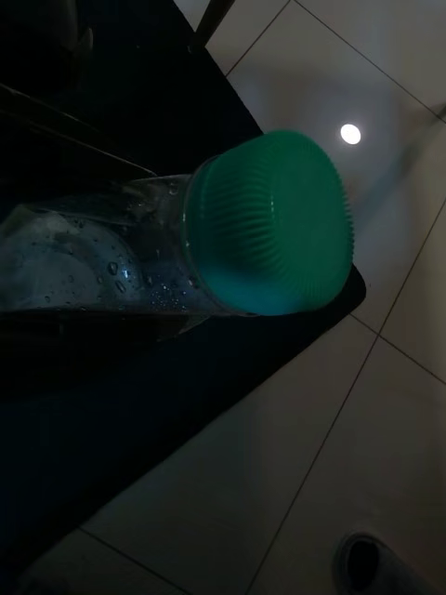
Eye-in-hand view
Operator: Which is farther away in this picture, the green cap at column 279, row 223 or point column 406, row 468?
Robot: point column 406, row 468
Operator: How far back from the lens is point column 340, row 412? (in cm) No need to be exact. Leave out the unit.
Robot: 80
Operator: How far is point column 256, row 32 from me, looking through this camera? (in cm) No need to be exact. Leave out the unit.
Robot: 92
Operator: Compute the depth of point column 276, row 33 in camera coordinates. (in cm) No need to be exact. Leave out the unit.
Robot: 93
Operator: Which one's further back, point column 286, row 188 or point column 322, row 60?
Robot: point column 322, row 60
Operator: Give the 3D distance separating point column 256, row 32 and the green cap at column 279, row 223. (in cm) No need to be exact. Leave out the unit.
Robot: 107
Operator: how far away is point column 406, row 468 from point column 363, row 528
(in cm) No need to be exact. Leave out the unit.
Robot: 16
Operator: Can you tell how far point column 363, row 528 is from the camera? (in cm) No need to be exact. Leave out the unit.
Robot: 79
